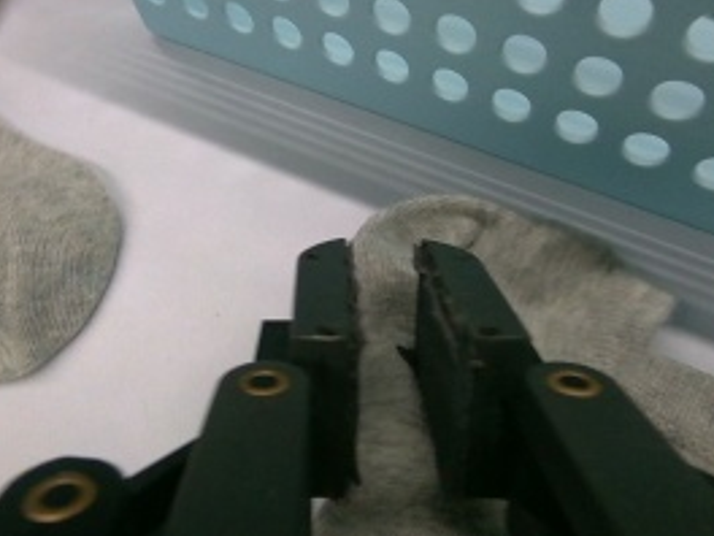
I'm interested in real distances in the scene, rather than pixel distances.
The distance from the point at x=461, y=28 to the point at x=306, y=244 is 60 mm.
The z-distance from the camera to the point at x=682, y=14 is 97 mm.
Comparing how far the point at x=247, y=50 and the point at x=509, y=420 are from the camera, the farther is the point at x=247, y=50.
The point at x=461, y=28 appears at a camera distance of 121 mm.
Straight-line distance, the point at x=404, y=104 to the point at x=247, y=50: 48 mm.
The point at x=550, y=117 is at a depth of 130 mm.
